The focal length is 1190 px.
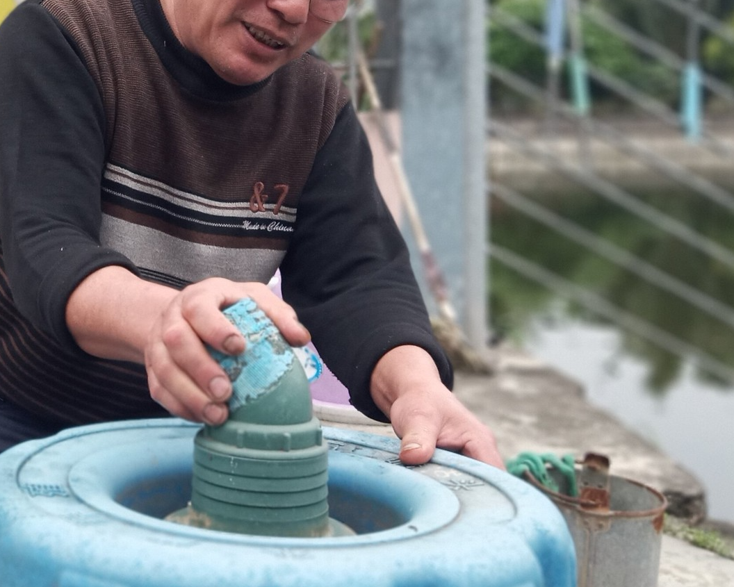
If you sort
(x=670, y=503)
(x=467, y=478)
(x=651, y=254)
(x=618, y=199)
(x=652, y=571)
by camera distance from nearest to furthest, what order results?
(x=467, y=478) → (x=652, y=571) → (x=670, y=503) → (x=618, y=199) → (x=651, y=254)

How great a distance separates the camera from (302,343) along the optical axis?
118cm

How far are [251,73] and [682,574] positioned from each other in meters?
1.86

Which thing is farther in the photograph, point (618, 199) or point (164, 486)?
point (618, 199)

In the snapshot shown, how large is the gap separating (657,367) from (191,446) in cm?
1081

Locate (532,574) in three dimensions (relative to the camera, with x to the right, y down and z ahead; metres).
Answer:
(0.15, 0.26, 1.10)

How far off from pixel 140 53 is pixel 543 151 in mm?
3956

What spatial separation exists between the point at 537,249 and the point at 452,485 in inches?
759

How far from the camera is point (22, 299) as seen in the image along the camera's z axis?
1397 millimetres

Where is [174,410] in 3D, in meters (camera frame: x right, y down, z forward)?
(-0.20, 0.12, 1.20)

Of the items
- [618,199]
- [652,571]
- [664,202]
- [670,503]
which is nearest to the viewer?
[652,571]

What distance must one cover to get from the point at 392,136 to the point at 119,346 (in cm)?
396

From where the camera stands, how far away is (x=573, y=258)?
19.2 metres

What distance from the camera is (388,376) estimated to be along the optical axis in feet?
5.34

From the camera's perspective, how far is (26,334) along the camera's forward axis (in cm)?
167

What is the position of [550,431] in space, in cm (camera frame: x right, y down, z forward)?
(64, 48, 421)

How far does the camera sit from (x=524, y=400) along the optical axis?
183 inches

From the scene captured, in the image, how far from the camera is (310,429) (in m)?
1.21

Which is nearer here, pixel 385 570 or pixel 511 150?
pixel 385 570

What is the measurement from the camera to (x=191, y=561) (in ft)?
3.31

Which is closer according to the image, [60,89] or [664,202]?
[60,89]

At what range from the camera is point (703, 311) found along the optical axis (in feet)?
49.9

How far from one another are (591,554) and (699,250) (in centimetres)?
1782
